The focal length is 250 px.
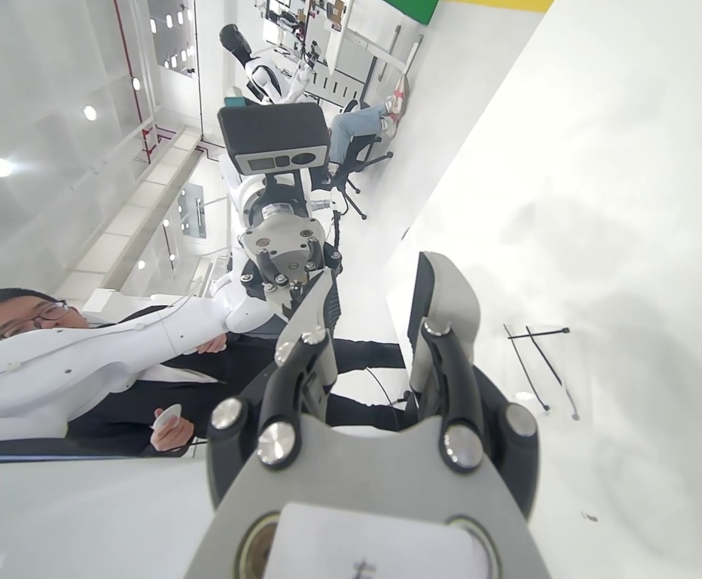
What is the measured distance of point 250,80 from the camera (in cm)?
218.7

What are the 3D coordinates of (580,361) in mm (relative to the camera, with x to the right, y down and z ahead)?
(202, 88, 237)

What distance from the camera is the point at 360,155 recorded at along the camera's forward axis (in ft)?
8.730

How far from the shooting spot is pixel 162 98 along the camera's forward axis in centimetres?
531.5

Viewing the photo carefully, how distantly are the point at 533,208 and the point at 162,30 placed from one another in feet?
24.608

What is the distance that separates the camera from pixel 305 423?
2.55 inches

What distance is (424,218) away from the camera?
50.5 centimetres

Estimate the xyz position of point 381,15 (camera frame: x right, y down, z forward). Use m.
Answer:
(0.121, -3.118, 2.982)

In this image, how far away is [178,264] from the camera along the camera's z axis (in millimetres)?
5283

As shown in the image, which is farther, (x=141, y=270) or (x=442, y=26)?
(x=141, y=270)

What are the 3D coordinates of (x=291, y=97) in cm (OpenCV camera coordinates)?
(-73.6, -158.4, 222.7)

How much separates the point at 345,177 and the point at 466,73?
1273mm

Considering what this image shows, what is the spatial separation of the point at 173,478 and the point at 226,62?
23.465 feet

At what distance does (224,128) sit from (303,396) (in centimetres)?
16.3

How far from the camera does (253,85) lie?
2229mm

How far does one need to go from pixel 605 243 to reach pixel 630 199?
4.3cm

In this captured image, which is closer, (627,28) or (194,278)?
(627,28)

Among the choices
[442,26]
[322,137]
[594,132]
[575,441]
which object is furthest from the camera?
[442,26]

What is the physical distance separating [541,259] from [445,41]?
7.098 ft

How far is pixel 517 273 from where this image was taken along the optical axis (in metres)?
0.308

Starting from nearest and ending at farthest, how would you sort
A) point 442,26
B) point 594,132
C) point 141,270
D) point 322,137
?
1. point 322,137
2. point 594,132
3. point 442,26
4. point 141,270

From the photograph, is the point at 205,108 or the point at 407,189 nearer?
the point at 407,189

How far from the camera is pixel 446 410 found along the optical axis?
0.212ft
